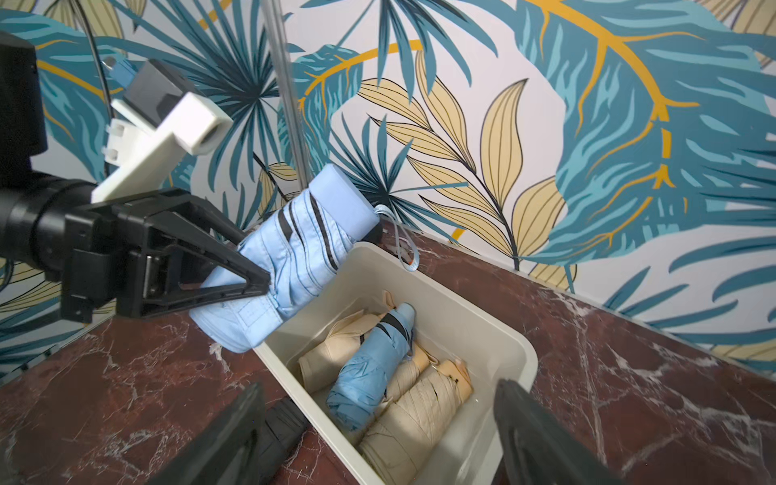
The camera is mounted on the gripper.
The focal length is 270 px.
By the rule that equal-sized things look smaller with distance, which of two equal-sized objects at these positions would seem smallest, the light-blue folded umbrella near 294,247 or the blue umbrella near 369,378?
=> The blue umbrella.
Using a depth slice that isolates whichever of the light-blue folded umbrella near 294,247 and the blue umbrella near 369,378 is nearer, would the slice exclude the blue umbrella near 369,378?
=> Yes.
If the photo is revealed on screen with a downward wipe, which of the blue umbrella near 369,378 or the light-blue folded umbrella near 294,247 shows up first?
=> The light-blue folded umbrella.
